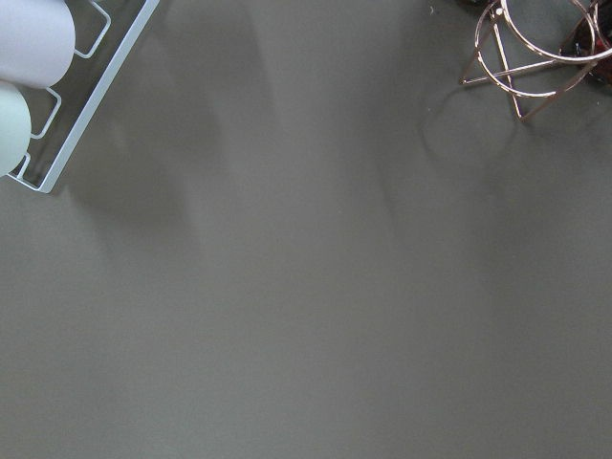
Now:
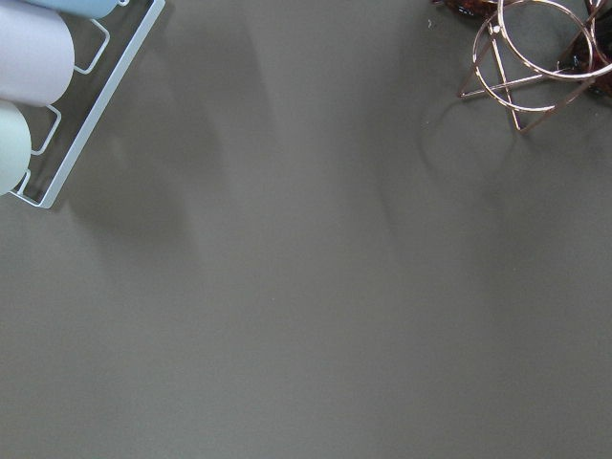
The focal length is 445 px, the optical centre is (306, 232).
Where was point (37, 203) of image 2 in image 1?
[36, 187]
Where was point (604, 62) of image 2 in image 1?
[606, 47]
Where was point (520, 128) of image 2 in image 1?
[521, 116]
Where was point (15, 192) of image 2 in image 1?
[14, 176]
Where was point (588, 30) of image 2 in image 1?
[591, 16]
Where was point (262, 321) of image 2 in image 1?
[261, 307]
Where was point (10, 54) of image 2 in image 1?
[10, 34]
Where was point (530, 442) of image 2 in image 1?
[528, 429]
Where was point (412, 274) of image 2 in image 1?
[412, 261]
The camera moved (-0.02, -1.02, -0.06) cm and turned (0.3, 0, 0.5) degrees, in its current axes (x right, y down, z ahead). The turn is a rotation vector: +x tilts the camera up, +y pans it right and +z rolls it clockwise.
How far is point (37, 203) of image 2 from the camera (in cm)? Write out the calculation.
Same point in image 1: (36, 187)
Lens distortion: small
Corrected for the turn = (36, 187) rotated by (-0.3, 0, -0.5) degrees = (36, 192)
Parallax in y = 192 - 203 = -11 px
Pixels from centre = 192 - 232 = -40 px
Depth = (focal length × move down - pixels from centre × move ahead) / parallax = (445 × (-1.02) - (-40) × (-0.06)) / (-11) = (-453.9 - 2.4) / (-11) = -456.3 / (-11) = 41.5 cm
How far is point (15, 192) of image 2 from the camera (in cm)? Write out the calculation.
Same point in image 1: (14, 176)
Lens distortion: small
Corrected for the turn = (14, 176) rotated by (-0.3, 0, -0.5) degrees = (14, 181)
Parallax in y = 181 - 192 = -11 px
Pixels from centre = 181 - 232 = -51 px
Depth = (focal length × move down - pixels from centre × move ahead) / parallax = (445 × (-1.02) - (-51) × (-0.06)) / (-11) = (-453.9 - 3.06) / (-11) = -456.96 / (-11) = 41.5 cm
